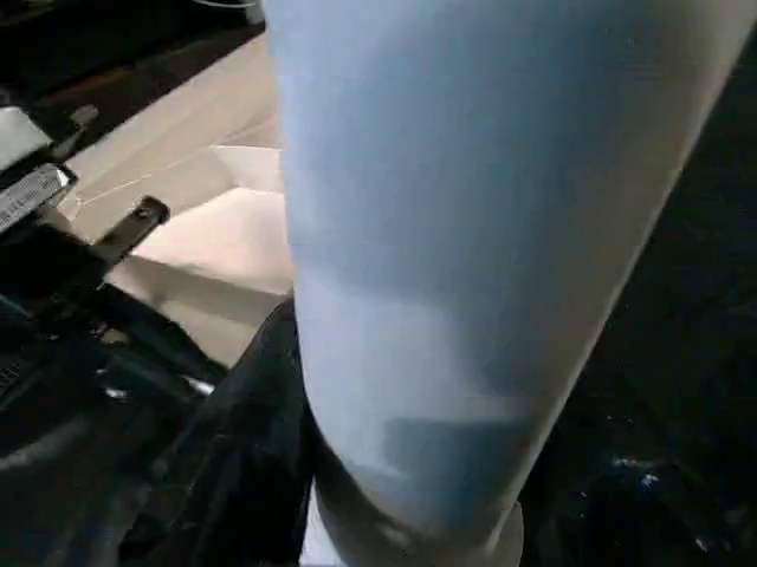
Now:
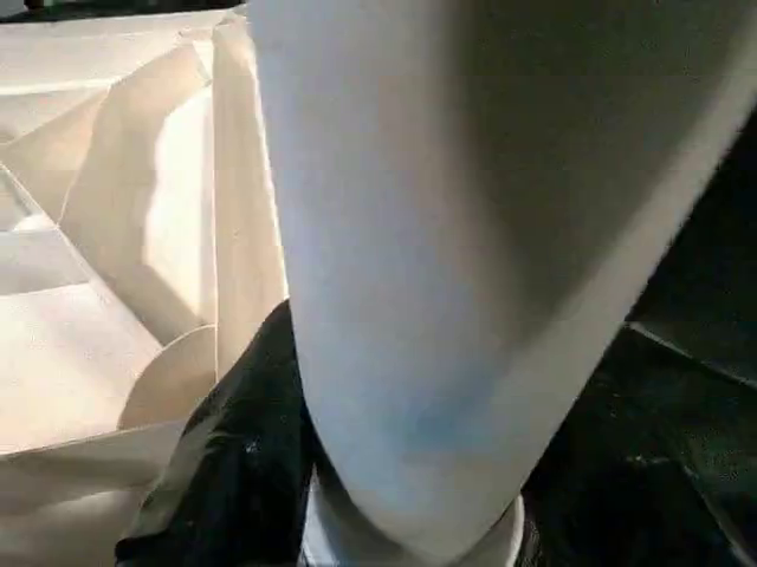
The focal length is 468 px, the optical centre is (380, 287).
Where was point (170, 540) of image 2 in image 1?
on the gripper
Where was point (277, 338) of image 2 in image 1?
on the gripper
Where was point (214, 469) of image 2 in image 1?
on the gripper
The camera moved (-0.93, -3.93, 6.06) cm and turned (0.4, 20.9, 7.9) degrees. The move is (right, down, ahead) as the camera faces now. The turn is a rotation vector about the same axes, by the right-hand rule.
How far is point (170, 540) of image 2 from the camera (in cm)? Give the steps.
In image 1: it moves with the camera, so can't triangulate
Estimated depth ≈ 5.1 cm
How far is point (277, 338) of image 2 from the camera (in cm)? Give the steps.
In image 1: it moves with the camera, so can't triangulate
Estimated depth ≈ 8.2 cm
